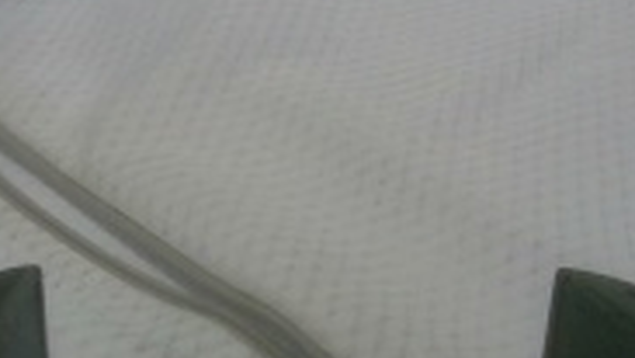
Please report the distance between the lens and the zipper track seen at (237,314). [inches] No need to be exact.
About 8 in.
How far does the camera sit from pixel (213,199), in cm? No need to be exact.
Looks like 22 cm.
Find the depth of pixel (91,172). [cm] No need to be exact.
The camera is 22 cm from pixel (91,172).
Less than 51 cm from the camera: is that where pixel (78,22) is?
yes
